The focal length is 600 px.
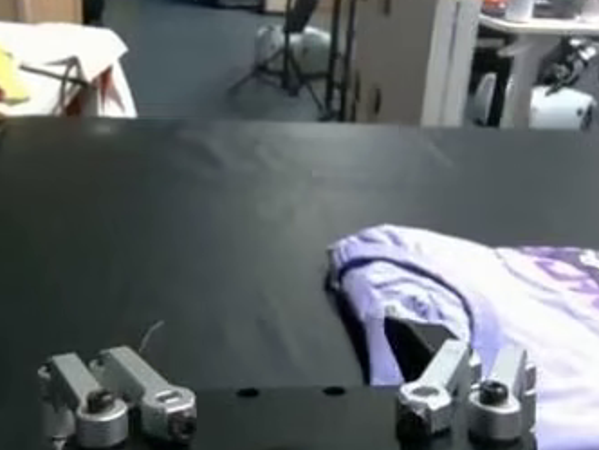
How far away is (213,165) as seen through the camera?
2.073 ft

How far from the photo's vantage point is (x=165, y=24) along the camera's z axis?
5.10m

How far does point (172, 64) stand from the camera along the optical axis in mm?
3988

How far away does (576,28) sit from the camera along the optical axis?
1499 mm

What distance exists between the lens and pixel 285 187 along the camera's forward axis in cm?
60.1

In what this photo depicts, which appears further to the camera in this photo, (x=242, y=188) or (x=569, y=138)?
(x=569, y=138)

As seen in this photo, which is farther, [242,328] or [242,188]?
[242,188]

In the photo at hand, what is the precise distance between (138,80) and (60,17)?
1.33m

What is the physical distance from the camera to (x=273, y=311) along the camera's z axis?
42.3cm

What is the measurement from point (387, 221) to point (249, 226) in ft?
0.42

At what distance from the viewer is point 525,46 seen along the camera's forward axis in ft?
5.28

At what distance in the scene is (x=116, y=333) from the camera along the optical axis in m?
0.39

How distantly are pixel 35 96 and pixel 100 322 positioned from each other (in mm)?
537

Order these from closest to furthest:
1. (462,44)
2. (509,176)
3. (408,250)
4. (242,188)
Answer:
(408,250) → (242,188) → (509,176) → (462,44)

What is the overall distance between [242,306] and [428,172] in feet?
1.04

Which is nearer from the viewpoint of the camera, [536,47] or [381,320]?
[381,320]

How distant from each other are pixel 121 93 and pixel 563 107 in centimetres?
240.0

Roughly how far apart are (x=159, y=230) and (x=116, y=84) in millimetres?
886

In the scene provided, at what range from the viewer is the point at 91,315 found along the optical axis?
1.319 ft

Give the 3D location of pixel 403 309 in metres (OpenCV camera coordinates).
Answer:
(0.065, 0.053, 0.387)

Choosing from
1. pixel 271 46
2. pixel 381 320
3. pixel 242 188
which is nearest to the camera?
pixel 381 320

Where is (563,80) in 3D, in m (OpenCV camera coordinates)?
(1.001, -0.551, 2.297)

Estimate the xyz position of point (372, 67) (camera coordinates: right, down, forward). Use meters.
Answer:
(0.229, -0.500, 1.882)
